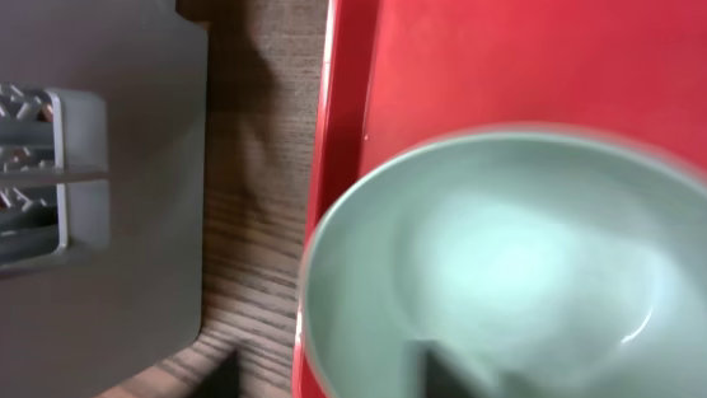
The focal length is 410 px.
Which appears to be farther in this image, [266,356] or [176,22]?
[266,356]

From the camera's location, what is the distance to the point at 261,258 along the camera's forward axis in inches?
7.79

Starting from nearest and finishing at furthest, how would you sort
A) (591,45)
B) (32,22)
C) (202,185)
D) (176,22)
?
(32,22) < (591,45) < (176,22) < (202,185)

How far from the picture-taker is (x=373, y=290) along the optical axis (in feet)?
0.495

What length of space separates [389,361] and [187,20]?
16.4 centimetres

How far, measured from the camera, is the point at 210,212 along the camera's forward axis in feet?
0.671

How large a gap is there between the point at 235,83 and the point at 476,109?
0.354 feet

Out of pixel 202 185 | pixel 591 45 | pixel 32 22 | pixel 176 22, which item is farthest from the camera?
pixel 202 185

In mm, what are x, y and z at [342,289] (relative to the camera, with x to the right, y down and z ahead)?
(-4, 31, 143)

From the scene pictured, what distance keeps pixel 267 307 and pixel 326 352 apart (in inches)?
2.81

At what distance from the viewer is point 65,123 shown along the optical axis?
0.460 feet

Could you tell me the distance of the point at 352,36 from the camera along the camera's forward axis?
0.530ft

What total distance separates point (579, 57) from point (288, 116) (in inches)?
4.48

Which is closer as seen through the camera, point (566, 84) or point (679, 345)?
point (679, 345)

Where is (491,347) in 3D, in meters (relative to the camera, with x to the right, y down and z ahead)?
(0.051, 0.055, 0.153)

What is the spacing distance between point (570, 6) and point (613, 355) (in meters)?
0.118

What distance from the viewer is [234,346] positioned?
21.0 centimetres

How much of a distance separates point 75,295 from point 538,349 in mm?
168

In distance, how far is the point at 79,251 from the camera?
0.488 feet

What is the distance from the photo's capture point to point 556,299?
14.3 centimetres

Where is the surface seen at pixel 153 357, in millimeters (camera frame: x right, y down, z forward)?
(-93, 74, 185)

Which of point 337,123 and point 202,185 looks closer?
point 337,123

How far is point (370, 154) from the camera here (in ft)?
0.569
